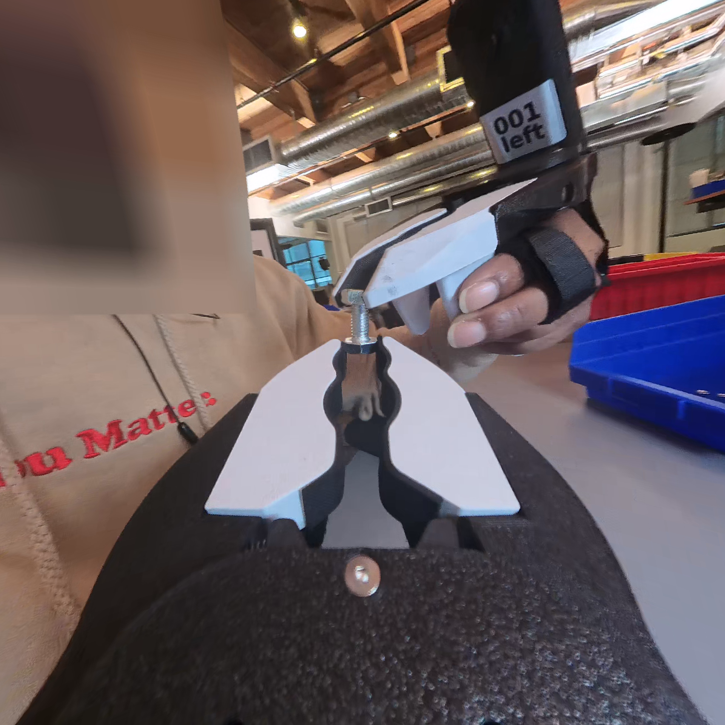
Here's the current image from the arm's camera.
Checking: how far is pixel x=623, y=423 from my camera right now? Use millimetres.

349 millimetres.

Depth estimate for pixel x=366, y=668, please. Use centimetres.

4.0 centimetres.

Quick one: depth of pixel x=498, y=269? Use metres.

0.123 metres.

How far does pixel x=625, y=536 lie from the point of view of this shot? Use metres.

0.217 metres.

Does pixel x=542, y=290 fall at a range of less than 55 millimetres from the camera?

Nope.

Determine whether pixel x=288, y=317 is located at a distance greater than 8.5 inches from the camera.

Yep.

